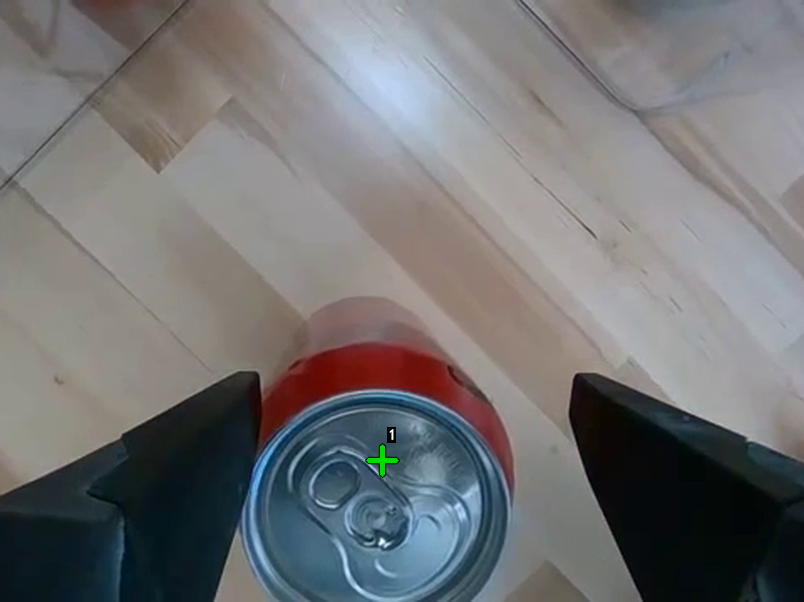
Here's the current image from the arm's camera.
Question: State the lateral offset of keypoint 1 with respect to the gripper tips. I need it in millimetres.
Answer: Left: 7 millimetres.

